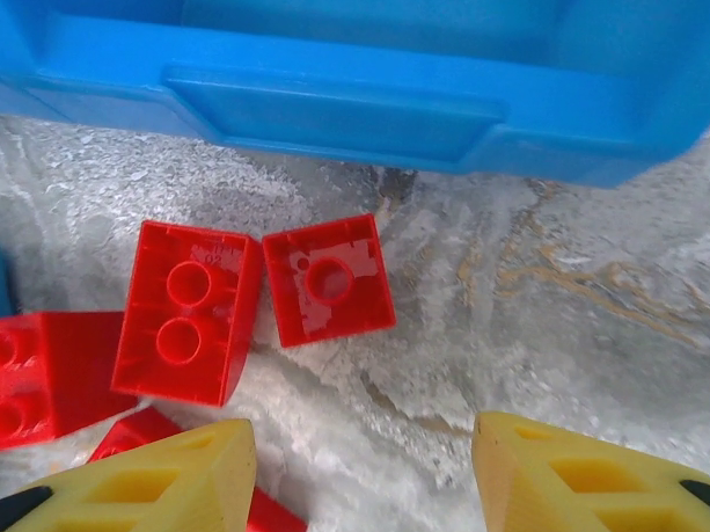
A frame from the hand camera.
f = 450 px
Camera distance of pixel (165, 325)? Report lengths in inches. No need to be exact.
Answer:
Maybe 5 inches.
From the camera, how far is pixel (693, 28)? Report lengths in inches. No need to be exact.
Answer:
Its depth is about 3 inches.
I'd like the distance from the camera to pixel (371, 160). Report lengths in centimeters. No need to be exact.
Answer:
That's 12 centimeters.
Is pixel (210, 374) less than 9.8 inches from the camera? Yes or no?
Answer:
yes
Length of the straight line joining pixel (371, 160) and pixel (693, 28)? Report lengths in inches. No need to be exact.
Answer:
That's roughly 3 inches.
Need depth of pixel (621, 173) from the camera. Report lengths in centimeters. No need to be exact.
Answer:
11 centimeters from the camera.
